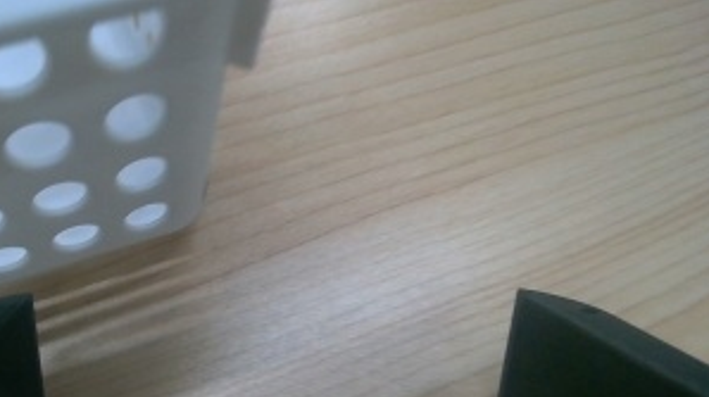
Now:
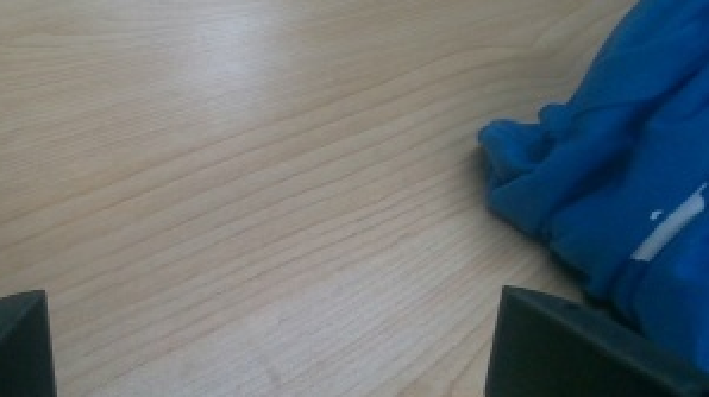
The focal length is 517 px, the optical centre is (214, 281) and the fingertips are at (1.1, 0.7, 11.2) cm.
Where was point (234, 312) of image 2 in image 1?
[504, 161]
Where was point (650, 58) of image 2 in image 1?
out of view
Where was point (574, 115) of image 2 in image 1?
out of view
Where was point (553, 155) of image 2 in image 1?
out of view
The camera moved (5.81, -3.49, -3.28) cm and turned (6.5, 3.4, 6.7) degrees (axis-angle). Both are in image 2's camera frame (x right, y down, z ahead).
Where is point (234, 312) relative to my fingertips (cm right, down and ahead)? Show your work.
Same point in image 1: (504, 161)
Lens distortion: small
Corrected for the turn = (504, 161) rotated by (-6.5, -3.4, -6.7) degrees = (447, 195)
Shift in x = 447 - 234 = 213 px
Pixels from centre = 447 - 214 = 233 px
Depth = (focal length * move right - pixels from centre * move ahead) / shift = (517 * 5.81 - 233 * (-3.28)) / 213 = (3003.77 - (-764.24)) / 213 = 3768.01 / 213 = 17.7 cm
Right of the camera = (x - centre x) * depth / focal length = (234 - 214) * 17.7 / 517 = 0.7 cm
Down from the camera = (y - centre y) * depth / focal length = (312 - 281) * 17.7 / 517 = 1.1 cm
Offset = (right, down, depth) - fingertips = (0.7, 1.1, 17.7) - (1.1, 0.7, 11.2) = (-0.4, 0.4, 6.5) cm
Between the fingers? no
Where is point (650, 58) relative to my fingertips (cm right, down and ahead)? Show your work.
Same point in image 1: out of view, so can't triangulate
Estimated depth ~ 16.3 cm
Right of the camera ~ 13.9 cm
Down from the camera ~ -7.1 cm
Offset = (right, down, depth) - fingertips = (13.9, -7.1, 16.3) - (1.1, 0.7, 11.2) = (12.8, -7.8, 5.1) cm
Between the fingers? no
